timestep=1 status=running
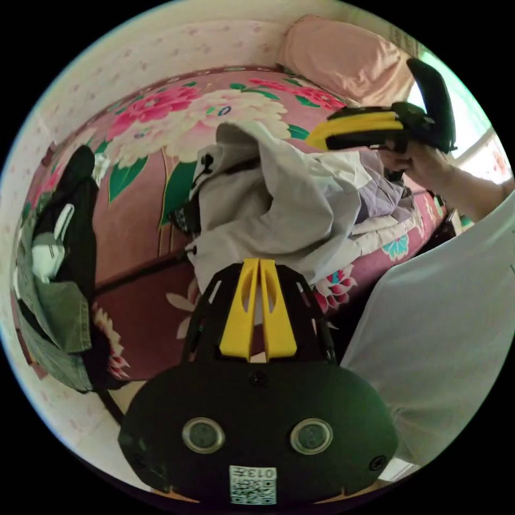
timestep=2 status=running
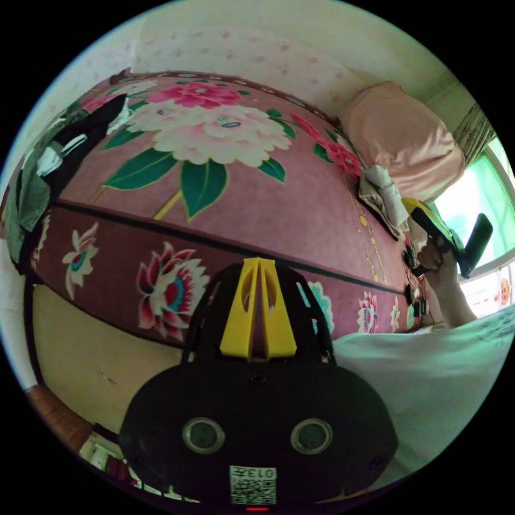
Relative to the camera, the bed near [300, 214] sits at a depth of 427 millimetres.
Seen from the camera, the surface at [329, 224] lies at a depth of 468 millimetres.
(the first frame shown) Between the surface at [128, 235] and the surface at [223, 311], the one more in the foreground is the surface at [223, 311].
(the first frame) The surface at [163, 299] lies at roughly 237 millimetres from the camera.
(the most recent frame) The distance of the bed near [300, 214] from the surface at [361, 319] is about 399 millimetres.
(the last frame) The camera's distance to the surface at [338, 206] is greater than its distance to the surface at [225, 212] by 198 millimetres.
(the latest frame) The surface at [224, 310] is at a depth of 79 millimetres.
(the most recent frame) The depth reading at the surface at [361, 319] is 421 millimetres.
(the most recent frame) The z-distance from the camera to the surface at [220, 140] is 415 millimetres.
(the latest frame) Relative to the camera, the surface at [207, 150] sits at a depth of 379 millimetres.
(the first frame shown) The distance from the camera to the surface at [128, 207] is 264 millimetres.
